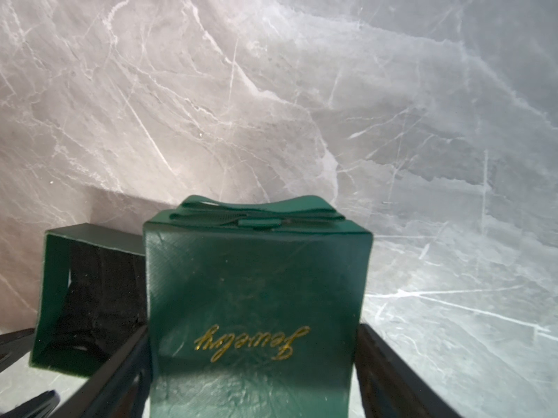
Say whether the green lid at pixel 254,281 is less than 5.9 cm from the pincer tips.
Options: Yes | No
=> Yes
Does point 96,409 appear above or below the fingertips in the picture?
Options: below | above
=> below
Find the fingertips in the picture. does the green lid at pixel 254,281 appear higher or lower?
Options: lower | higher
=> higher
